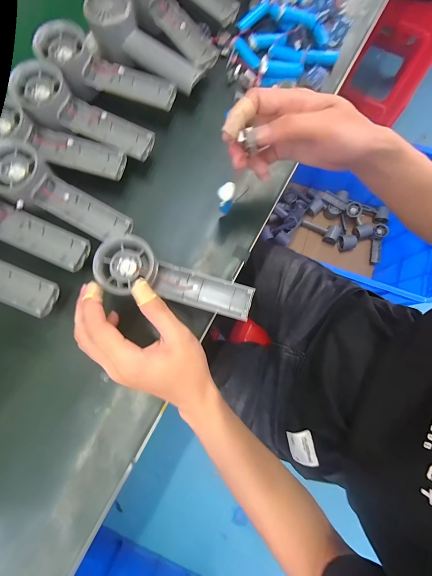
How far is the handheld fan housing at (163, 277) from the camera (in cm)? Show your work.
Edge pixels: (92, 258), (254, 291)
Real size: about 17.1 cm
Apparent size = sqrt((254 - 92)^2 + (291 - 258)^2) = 165 px
Focal length: about 260 px
Depth = focal length * real size / apparent size = 260 * 17.1 / 165 = 26.9 cm
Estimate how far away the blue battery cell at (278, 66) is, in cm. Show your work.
Edge pixels: (259, 66), (302, 73)
Real size: about 5.6 cm
Apparent size = sqrt((302 - 259)^2 + (73 - 66)^2) = 44 px
Depth = focal length * real size / apparent size = 260 * 5.6 / 44 = 33.1 cm
